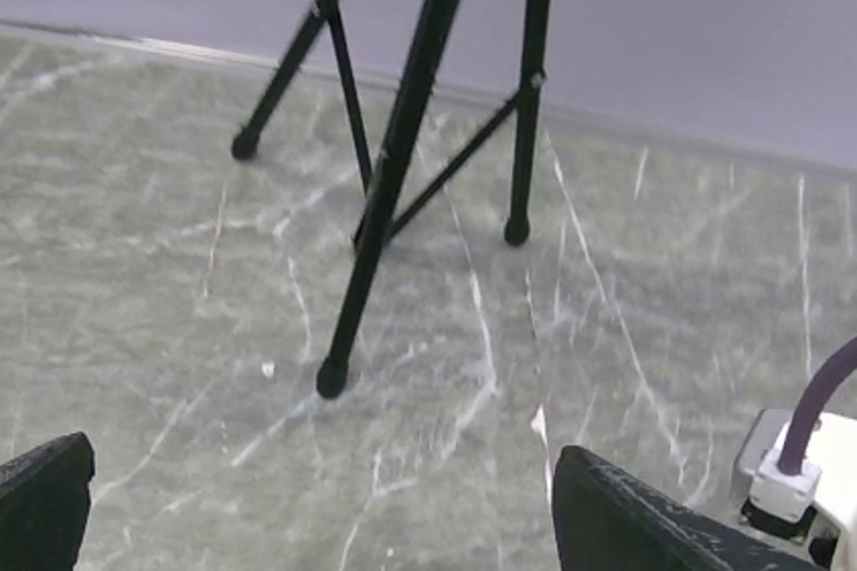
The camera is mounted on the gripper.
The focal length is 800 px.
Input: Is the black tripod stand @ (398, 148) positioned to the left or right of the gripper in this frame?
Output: right
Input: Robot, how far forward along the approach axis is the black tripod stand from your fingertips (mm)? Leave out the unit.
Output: 248
